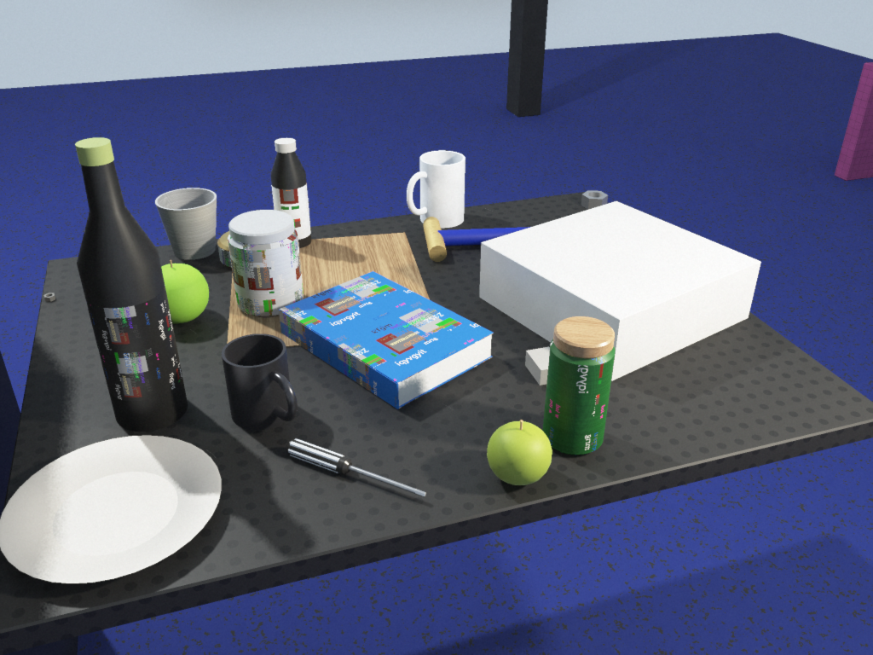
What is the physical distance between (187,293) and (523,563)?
940mm

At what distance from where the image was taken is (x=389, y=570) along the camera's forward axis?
5.258 feet

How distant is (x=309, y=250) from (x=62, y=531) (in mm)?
611

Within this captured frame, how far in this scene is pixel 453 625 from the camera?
4.888 feet

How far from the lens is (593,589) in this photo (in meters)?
1.563

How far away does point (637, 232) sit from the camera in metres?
1.092

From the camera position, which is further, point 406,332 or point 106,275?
point 406,332

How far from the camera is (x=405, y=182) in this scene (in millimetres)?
3474

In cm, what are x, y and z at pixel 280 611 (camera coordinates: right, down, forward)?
(-29.5, 53.7, 151.6)

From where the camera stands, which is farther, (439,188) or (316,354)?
(439,188)

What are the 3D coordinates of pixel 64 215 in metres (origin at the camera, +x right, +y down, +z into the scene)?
(-1.465, -0.441, 3.158)

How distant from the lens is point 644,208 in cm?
323.1

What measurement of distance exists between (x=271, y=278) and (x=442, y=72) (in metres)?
4.496

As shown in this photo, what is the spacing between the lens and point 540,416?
34.42 inches

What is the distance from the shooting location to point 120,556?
0.689 m

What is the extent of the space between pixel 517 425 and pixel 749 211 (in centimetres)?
275.9

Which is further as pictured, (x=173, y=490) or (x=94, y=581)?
(x=173, y=490)
